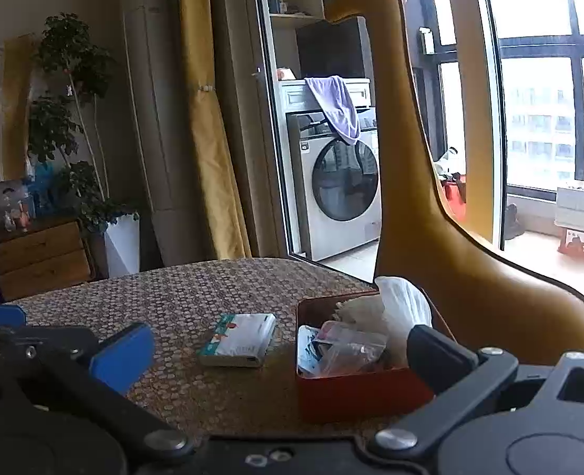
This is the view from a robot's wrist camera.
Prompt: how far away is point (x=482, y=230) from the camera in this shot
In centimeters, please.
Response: 98.7 centimeters.

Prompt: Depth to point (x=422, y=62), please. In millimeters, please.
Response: 2458 millimeters.

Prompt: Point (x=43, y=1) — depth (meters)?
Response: 1.526 meters.

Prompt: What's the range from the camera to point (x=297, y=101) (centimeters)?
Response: 189.7 centimeters.

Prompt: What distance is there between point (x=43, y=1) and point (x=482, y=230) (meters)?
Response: 2.319 meters.

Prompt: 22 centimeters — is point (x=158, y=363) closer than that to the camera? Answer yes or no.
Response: No.

